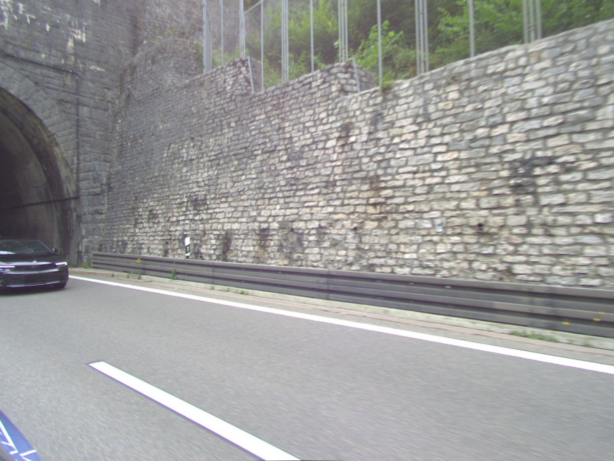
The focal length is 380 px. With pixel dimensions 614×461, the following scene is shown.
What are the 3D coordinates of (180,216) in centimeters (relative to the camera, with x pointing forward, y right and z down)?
(1309, -436, -46)

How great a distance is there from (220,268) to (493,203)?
6.96 meters

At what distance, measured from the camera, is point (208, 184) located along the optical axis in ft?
40.7

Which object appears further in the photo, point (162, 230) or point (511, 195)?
point (162, 230)

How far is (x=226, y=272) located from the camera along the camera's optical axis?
1019 cm

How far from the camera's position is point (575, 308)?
5309 mm

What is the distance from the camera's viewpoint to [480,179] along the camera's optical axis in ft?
22.8

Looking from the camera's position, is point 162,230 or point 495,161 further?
point 162,230

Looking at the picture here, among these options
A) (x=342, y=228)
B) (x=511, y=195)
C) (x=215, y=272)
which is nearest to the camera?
(x=511, y=195)

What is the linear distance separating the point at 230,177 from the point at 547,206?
8382mm

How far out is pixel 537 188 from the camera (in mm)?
6257

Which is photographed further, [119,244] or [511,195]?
[119,244]

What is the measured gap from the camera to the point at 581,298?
17.6 feet

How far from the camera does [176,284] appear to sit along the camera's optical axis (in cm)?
1151

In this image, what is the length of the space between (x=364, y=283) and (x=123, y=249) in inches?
451

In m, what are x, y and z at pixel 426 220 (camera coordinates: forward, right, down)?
(7.44, 2.32, -0.19)

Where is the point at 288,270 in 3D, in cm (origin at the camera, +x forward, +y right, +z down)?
(881, -43, 89)

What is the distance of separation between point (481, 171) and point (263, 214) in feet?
18.3

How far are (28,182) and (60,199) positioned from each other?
3810mm

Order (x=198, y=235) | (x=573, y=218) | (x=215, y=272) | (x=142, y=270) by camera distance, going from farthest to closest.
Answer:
(x=142, y=270), (x=198, y=235), (x=215, y=272), (x=573, y=218)

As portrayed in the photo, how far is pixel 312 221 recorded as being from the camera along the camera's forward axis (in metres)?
9.25

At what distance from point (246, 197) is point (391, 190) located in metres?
4.66

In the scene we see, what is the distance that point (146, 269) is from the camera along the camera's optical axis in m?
13.0
